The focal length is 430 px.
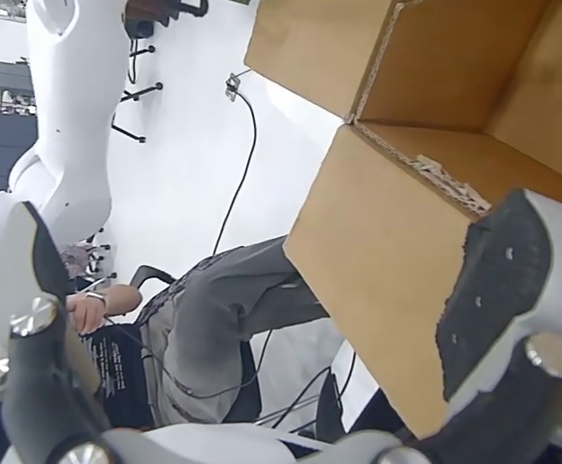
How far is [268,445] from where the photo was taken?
528 millimetres

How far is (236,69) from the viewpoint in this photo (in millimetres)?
2212

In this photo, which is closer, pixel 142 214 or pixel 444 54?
pixel 444 54

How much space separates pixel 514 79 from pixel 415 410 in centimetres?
27.7

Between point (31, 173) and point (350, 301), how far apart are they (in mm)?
396

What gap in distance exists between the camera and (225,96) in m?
2.310

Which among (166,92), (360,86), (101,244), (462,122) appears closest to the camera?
(360,86)

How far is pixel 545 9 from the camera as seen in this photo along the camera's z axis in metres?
0.321

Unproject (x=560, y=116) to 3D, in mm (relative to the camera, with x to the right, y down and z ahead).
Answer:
(219, -89, 324)

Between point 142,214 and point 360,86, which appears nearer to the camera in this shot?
point 360,86

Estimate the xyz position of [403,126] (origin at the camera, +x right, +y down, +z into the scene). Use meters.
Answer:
(0.095, -0.082, 0.329)

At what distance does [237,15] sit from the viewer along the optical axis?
2.211 meters

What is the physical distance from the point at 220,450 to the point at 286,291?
1.781ft

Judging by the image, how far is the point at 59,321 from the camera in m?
0.084

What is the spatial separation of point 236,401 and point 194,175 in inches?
69.73

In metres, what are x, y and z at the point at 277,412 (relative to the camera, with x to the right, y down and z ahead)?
(-0.012, 0.454, 1.135)

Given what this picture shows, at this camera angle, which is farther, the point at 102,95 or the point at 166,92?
the point at 166,92

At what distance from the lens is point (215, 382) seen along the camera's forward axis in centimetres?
102.7

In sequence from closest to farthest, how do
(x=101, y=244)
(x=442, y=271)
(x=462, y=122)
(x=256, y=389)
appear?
1. (x=442, y=271)
2. (x=462, y=122)
3. (x=256, y=389)
4. (x=101, y=244)

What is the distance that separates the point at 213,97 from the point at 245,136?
0.481 metres

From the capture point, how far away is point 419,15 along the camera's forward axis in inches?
10.91

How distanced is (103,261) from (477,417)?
434.3 centimetres

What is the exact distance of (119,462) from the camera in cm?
6.1
